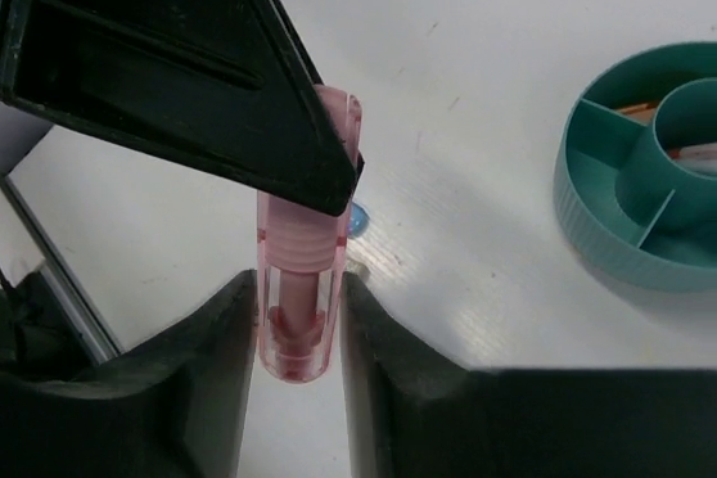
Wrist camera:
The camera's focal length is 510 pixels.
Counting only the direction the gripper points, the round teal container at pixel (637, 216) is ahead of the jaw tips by 14.4 cm.
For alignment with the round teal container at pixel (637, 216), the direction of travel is right.
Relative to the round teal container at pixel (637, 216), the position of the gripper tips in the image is lower.
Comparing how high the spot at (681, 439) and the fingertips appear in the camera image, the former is lower.
